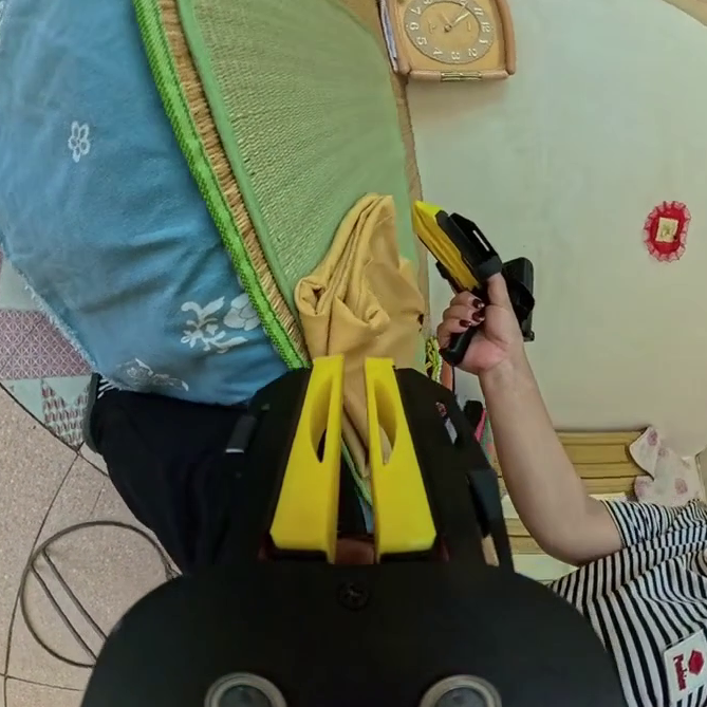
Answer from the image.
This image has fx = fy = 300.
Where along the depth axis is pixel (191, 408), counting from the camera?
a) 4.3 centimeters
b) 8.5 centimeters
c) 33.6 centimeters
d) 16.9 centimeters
c) 33.6 centimeters
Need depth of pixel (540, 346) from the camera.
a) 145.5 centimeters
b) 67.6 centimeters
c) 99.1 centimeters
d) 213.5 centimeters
a) 145.5 centimeters
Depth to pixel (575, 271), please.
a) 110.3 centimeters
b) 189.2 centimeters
a) 110.3 centimeters
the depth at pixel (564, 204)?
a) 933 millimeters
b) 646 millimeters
a) 933 millimeters
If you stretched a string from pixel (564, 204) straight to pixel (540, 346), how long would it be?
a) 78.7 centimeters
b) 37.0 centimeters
a) 78.7 centimeters
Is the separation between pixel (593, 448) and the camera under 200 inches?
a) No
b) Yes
b) Yes
